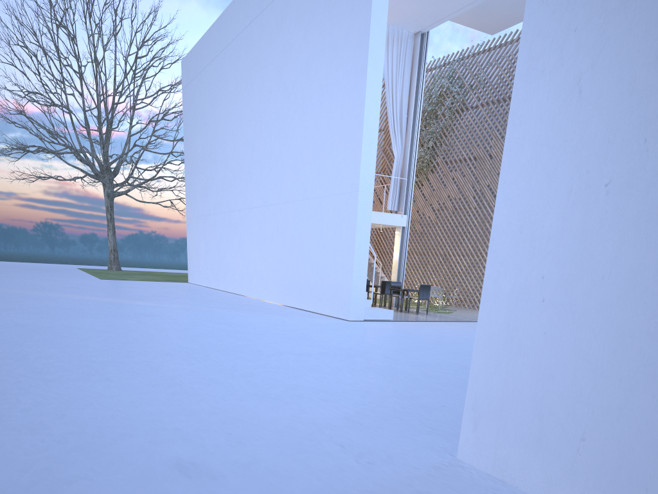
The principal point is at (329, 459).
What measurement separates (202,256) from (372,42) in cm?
666

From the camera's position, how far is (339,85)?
588 cm

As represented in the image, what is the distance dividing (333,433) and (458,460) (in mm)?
504

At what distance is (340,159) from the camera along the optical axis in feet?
19.8

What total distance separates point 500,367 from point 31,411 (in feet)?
5.95

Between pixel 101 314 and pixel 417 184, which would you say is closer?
pixel 101 314

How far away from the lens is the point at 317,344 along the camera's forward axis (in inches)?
171

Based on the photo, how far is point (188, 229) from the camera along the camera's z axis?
1193 centimetres

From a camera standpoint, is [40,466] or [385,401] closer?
[40,466]

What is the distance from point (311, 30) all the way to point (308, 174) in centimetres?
153

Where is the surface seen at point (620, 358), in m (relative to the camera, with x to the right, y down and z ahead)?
(0.73, -0.25, 1.33)

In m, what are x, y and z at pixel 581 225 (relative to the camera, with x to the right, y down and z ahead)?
(0.66, -0.61, 1.38)

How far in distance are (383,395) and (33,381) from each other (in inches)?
69.0

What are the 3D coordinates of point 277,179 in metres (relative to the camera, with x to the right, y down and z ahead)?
(-0.73, -3.99, 7.54)

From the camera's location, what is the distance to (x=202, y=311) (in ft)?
20.8

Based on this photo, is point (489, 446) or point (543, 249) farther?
point (489, 446)

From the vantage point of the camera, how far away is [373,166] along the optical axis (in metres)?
5.76

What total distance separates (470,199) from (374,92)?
4.32 m

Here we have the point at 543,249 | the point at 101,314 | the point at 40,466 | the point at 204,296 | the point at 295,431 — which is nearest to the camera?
the point at 543,249

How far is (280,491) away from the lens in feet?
5.06

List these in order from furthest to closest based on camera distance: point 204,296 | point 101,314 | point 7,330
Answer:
point 204,296
point 101,314
point 7,330

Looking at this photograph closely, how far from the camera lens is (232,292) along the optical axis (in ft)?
32.7

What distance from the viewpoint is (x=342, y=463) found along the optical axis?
5.87 feet
